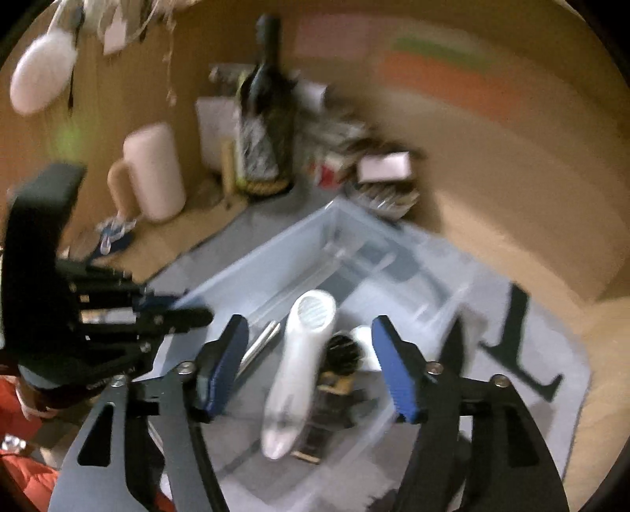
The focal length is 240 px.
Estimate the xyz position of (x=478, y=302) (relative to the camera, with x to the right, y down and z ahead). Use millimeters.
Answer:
(222, 55, 257)

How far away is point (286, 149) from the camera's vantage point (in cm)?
29.4

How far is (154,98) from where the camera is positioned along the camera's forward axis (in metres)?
0.264

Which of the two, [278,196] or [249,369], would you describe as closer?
[249,369]

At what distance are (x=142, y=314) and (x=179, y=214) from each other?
11.37 inches

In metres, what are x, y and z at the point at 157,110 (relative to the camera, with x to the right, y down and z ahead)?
(-0.245, -0.243, 0.281)

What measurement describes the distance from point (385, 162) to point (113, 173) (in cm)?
38.6

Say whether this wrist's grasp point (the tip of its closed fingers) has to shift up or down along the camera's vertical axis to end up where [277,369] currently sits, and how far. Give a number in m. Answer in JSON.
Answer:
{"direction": "down", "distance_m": 0.060}

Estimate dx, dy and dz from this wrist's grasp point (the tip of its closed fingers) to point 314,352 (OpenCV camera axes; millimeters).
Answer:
(4, 36, 54)

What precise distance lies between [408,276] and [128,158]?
1.298 feet

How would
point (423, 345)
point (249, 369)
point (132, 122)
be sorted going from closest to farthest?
point (249, 369) < point (423, 345) < point (132, 122)

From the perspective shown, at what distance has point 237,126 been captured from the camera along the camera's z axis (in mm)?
327

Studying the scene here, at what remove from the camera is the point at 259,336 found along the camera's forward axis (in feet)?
0.698

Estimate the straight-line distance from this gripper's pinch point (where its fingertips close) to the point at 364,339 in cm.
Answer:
7.6

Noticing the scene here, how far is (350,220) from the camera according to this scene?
0.252m

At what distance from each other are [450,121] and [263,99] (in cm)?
26.4

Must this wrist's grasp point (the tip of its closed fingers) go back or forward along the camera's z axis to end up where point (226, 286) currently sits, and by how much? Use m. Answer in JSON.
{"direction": "forward", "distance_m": 0.061}

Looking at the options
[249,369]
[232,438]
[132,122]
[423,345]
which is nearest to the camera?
[232,438]

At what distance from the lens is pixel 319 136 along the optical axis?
30.1 centimetres

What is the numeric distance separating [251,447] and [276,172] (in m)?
0.312

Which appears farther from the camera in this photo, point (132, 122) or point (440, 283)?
point (132, 122)

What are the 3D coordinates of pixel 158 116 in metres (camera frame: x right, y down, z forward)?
(-0.245, -0.236, 0.289)

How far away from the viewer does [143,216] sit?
36.0 centimetres

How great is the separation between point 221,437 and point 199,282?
0.173 metres

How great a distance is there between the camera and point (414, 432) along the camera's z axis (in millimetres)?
160

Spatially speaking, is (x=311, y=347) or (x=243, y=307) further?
(x=243, y=307)

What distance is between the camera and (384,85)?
29.6 centimetres
